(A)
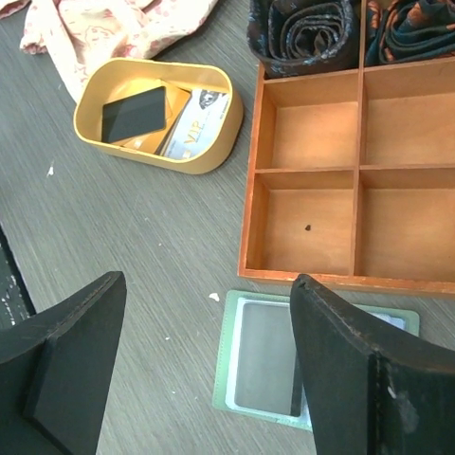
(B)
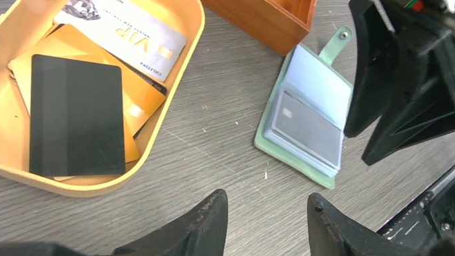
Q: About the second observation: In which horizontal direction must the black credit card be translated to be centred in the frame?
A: right
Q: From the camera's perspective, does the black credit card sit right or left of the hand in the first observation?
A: left
